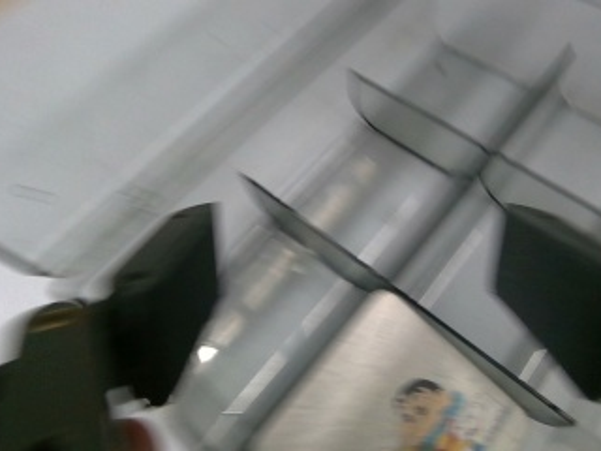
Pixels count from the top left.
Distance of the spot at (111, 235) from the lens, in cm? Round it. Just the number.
17
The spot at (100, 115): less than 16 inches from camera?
Yep.
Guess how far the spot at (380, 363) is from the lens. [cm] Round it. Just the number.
11
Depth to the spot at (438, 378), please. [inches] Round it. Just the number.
4
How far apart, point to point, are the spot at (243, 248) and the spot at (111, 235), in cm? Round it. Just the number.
5
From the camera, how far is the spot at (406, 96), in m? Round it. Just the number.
0.18
